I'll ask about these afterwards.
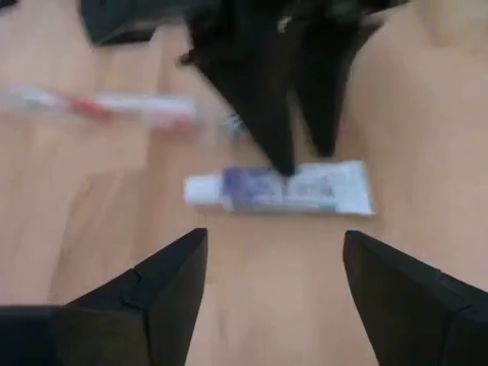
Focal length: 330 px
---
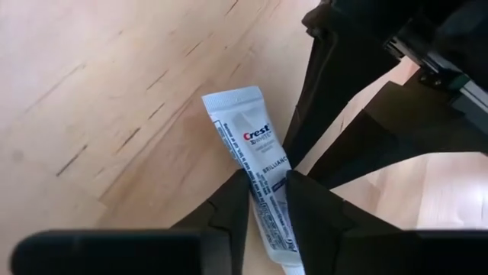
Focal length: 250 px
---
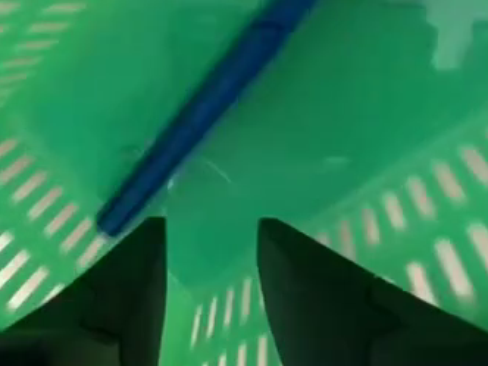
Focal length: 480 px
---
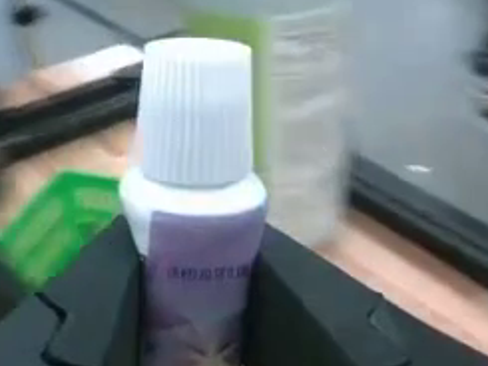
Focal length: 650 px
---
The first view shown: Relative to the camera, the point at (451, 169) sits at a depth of 7 inches.
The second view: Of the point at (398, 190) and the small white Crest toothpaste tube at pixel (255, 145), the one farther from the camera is the point at (398, 190).
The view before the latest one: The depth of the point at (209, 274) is 6 inches.
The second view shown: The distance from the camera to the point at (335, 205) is 3 inches.
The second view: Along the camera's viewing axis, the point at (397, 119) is 4 inches out.
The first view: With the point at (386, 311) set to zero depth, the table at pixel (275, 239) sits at 4 inches.
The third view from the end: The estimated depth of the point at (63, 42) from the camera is 4 inches.
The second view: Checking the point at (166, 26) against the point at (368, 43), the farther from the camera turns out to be the point at (166, 26).
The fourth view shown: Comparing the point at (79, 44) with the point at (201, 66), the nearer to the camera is the point at (201, 66).
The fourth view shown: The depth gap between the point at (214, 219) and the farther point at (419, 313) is 14 inches.
